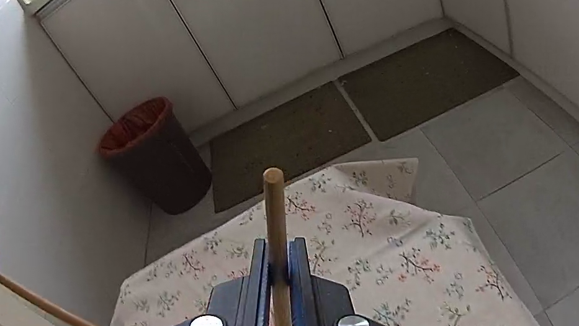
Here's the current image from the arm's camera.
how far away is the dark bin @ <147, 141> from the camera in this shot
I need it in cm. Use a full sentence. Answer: In camera coordinates, the dark bin @ <147, 141> has a depth of 99.4 cm.
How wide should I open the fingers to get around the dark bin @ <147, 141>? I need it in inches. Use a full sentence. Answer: The width of the dark bin @ <147, 141> is 8.7 in.
